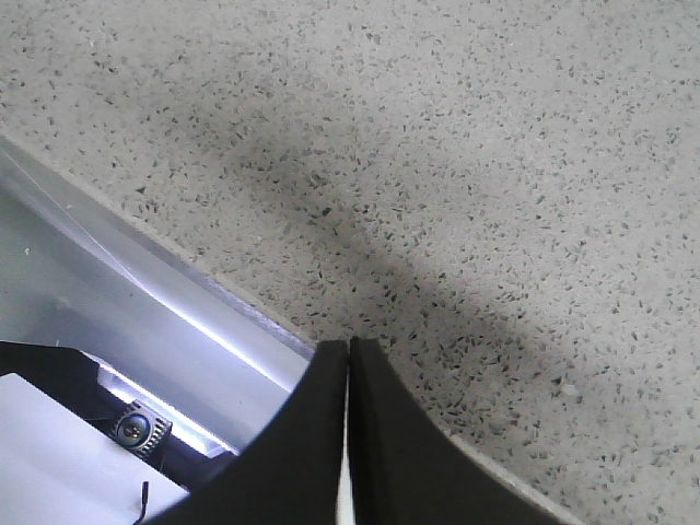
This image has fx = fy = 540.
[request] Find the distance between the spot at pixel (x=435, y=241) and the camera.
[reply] 19.3 cm
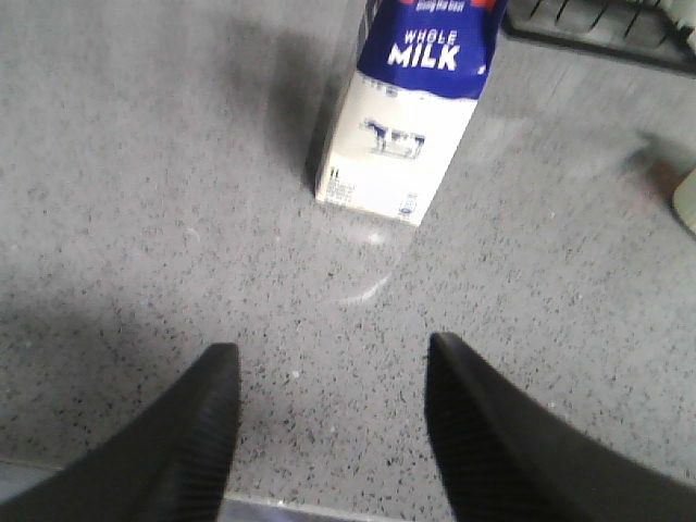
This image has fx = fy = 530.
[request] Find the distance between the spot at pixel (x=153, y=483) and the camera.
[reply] 6.6 cm
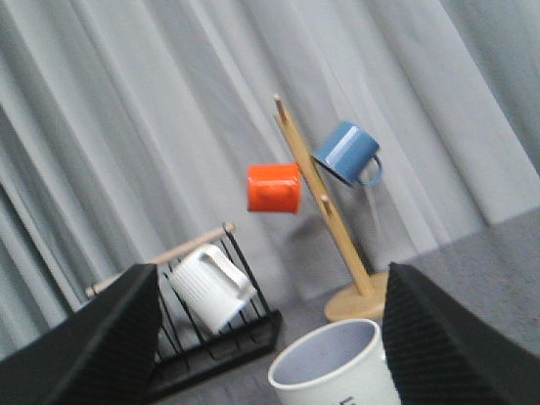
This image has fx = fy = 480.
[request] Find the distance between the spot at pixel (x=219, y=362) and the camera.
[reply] 70.6 cm
